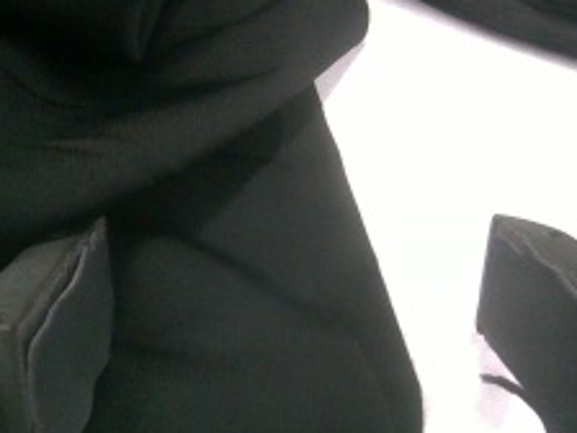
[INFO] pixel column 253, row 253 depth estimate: 12 centimeters
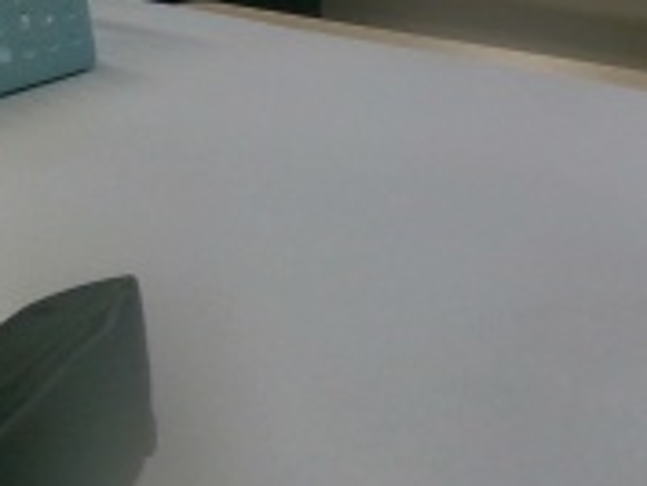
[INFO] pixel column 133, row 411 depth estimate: 9 centimeters
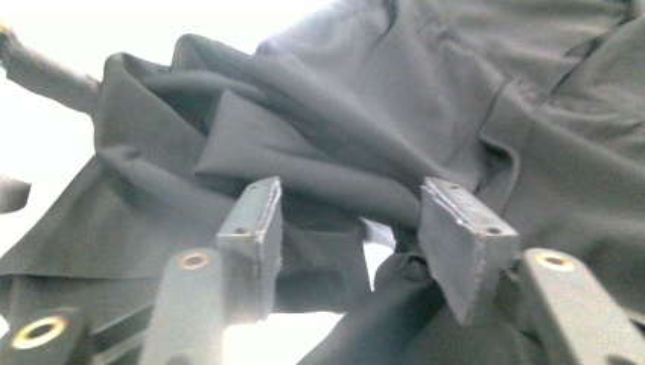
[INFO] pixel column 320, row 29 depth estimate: 24 centimeters
